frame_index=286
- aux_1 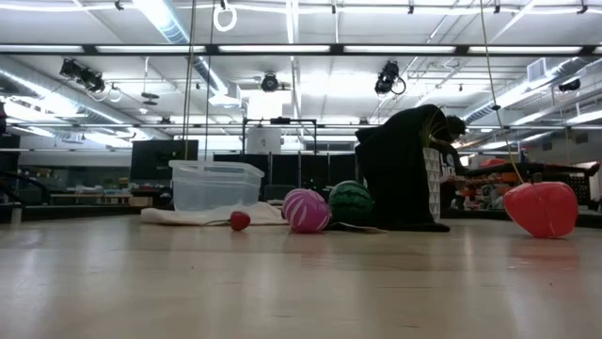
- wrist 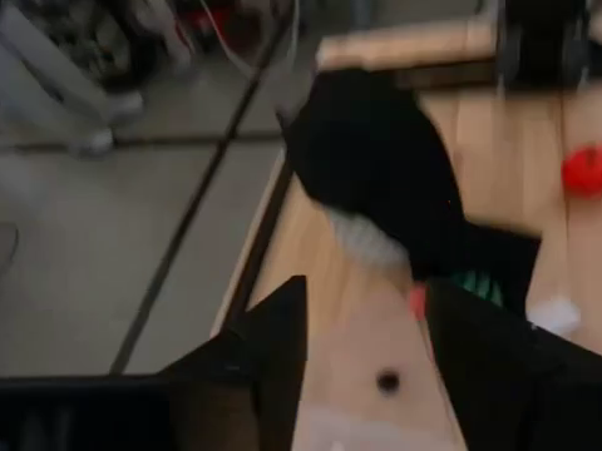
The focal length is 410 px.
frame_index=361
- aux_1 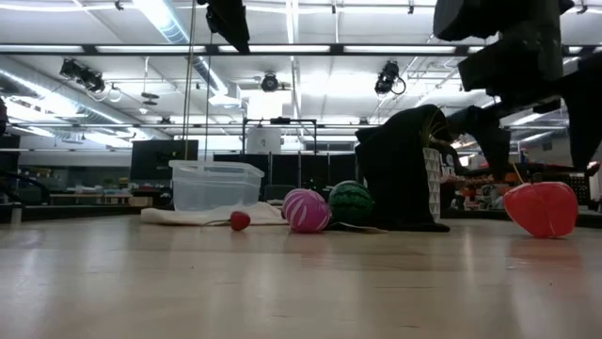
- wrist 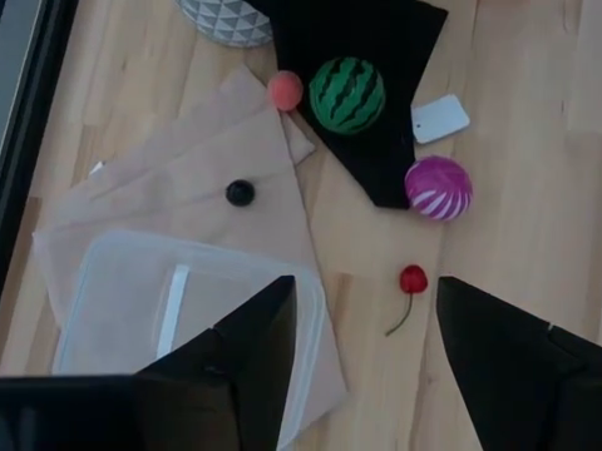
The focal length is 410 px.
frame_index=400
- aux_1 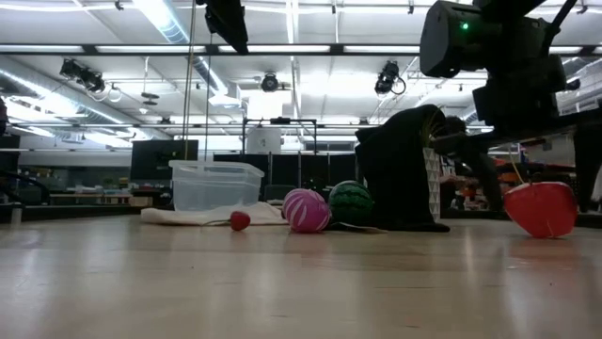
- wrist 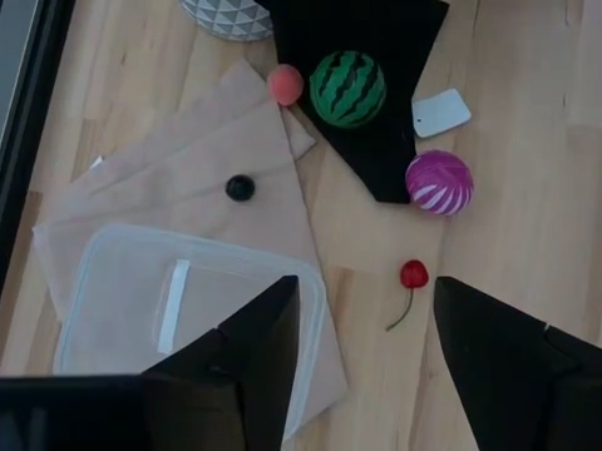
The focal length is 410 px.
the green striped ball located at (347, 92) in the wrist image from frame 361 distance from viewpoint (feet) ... 1
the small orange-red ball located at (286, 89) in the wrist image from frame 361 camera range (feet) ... 1
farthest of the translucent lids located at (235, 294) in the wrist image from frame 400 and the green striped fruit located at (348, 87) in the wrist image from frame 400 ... translucent lids
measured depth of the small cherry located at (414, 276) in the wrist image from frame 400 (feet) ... 1
